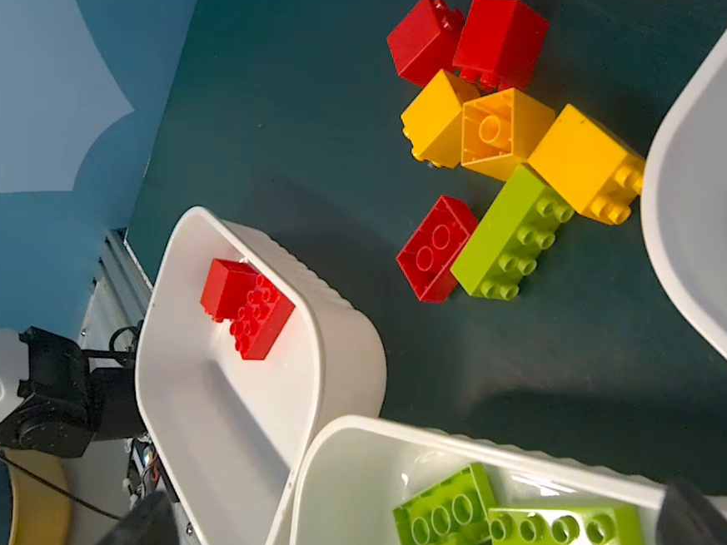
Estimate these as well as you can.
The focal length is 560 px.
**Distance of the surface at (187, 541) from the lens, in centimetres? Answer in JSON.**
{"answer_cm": 52.7}

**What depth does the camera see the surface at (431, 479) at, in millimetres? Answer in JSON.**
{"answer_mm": 316}

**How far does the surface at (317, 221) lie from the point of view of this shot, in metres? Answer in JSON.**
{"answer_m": 0.435}

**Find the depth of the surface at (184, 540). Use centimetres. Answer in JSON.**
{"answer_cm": 53.1}

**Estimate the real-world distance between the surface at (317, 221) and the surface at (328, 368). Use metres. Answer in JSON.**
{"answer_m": 0.148}

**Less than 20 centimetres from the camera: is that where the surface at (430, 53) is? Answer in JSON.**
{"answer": false}

